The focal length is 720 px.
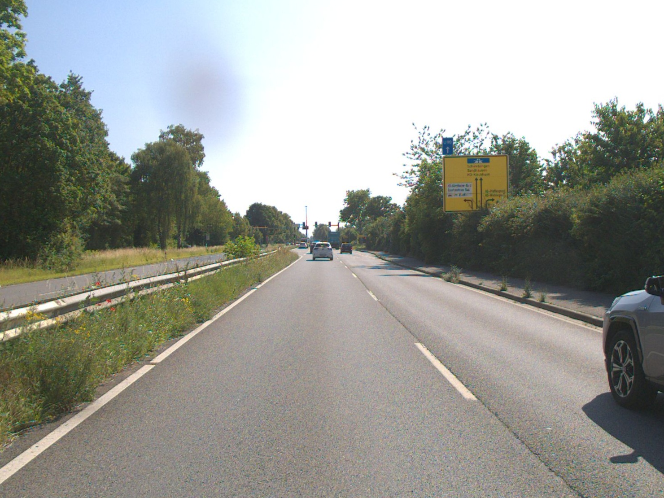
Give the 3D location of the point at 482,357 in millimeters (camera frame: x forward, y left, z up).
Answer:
(9805, -2043, -1400)

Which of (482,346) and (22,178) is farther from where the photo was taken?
(22,178)

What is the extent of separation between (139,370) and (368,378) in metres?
2.72

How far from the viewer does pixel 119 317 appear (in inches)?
415

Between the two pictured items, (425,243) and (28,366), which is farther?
(425,243)

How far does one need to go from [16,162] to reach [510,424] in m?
42.2

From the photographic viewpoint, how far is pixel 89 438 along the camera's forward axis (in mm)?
5652

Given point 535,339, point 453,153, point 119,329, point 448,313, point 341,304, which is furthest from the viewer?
point 453,153

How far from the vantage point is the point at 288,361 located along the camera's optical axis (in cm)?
929

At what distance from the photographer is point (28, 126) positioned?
47.2m

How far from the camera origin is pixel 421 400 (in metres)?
7.17

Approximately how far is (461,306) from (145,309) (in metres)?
9.13

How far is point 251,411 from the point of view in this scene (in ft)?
21.6

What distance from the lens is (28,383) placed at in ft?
21.1

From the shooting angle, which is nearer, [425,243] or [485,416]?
[485,416]

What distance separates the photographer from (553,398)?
7328 millimetres

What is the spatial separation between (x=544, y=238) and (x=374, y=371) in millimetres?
18315

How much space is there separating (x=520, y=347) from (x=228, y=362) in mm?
4344

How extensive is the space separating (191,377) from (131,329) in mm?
1804

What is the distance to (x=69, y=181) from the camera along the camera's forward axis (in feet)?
142

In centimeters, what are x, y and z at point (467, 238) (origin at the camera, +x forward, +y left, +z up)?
(3828, -718, 56)

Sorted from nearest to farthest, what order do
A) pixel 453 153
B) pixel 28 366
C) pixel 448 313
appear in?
pixel 28 366 → pixel 448 313 → pixel 453 153

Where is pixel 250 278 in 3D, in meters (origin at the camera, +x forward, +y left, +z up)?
(23.87, 2.68, -0.93)
